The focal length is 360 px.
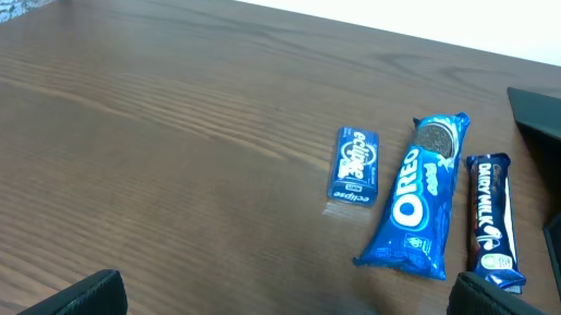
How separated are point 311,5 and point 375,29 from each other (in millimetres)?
116

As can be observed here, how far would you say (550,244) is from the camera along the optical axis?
27.9 cm

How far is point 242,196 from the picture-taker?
29.8 cm

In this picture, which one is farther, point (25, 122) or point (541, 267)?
point (25, 122)

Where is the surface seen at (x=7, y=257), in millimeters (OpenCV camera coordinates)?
(-190, 70, 244)

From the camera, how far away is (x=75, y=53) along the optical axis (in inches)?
17.73

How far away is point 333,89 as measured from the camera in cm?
42.9

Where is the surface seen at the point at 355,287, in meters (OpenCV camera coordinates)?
(0.053, 0.091, 0.245)

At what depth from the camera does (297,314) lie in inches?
8.99

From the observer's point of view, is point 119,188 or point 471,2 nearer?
point 119,188

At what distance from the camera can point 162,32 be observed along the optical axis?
1.676 ft

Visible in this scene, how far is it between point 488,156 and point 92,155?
36.4 cm

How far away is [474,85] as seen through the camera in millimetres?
462

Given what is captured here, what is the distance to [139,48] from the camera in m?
0.471

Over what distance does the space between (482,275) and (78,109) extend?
39.4 centimetres

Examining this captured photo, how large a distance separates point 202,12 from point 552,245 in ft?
1.791

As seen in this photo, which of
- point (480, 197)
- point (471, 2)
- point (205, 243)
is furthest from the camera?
point (471, 2)

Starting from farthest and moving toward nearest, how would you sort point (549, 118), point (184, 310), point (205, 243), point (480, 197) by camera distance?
1. point (549, 118)
2. point (480, 197)
3. point (205, 243)
4. point (184, 310)

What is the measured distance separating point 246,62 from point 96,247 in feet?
0.970

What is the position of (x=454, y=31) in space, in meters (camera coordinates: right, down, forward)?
(0.273, -0.198, 0.552)

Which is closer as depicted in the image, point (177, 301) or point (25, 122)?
point (177, 301)

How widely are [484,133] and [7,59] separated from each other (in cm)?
56.6

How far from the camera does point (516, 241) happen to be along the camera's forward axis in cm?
28.3
